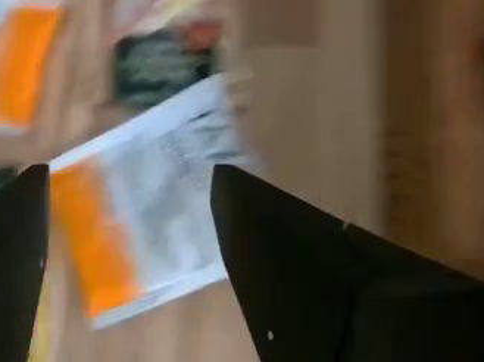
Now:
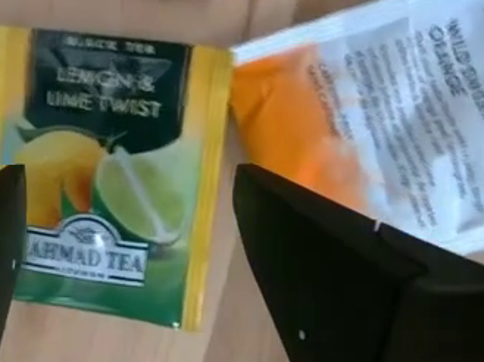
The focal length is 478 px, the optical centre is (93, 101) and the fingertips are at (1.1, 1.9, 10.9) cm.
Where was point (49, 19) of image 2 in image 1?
out of view
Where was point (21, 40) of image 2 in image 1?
out of view
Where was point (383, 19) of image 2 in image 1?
[133, 133]
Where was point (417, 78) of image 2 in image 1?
[157, 169]
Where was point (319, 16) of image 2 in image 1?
[97, 136]
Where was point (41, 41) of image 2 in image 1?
out of view
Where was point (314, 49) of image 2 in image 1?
[94, 157]
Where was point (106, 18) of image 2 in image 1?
out of view
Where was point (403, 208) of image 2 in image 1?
[154, 259]
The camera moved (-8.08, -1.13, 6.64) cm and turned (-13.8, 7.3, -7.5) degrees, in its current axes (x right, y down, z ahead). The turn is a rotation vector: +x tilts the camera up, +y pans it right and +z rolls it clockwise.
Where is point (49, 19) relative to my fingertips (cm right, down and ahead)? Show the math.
In image 1: out of view, so can't triangulate
Depth ~ 13.2 cm
Right of the camera = (x - centre x) * depth / focal length = (49 - 93) * 13.2 / 478 = -1.2 cm
Down from the camera = (y - centre y) * depth / focal length = (19 - 101) * 13.2 / 478 = -2.3 cm
From the fingertips = (right, down, depth) - fingertips = (-1.2, -2.3, 13.2) - (1.1, 1.9, 10.9) = (-2.3, -4.2, 2.3) cm
Would the fingertips close on that exact spot? no
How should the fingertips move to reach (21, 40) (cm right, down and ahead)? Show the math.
In image 1: out of view, so can't triangulate
Depth ~ 13.1 cm
Right of the camera = (x - centre x) * depth / focal length = (21 - 93) * 13.1 / 478 = -2.0 cm
Down from the camera = (y - centre y) * depth / focal length = (40 - 101) * 13.1 / 478 = -1.7 cm
From the fingertips = (right, down, depth) - fingertips = (-2.0, -1.7, 13.1) - (1.1, 1.9, 10.9) = (-3.1, -3.6, 2.2) cm
Would the fingertips close on that exact spot? no
